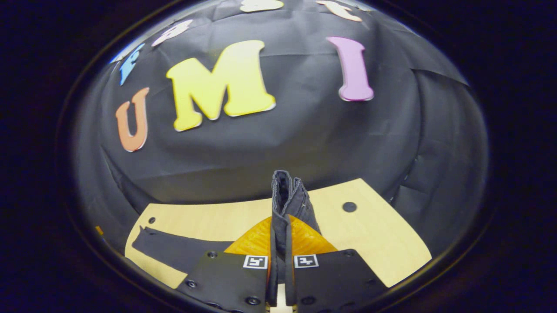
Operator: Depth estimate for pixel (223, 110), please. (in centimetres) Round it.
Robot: 38
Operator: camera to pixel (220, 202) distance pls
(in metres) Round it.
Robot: 0.54
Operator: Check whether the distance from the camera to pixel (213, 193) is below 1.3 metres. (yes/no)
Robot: Yes.
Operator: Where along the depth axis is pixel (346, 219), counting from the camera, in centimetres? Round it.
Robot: 36
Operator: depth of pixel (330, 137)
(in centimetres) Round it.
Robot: 44
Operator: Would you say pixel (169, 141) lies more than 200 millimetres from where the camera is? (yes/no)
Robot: Yes.
